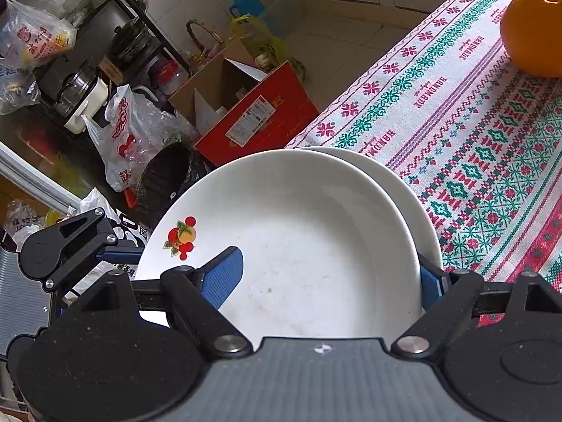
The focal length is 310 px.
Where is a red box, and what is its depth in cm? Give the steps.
Position in the image: (258, 117)
Endpoints: (195, 147), (291, 66)
Size in the image = √((291 - 195)² + (147 - 66)²) = 126 px
Actual size ≈ 29.6 cm
Depth = focal length × actual size / size in the image = 310 × 29.6 / 126 = 72.8 cm
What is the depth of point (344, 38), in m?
1.270
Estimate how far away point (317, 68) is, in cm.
123.5
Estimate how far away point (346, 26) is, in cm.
131.5
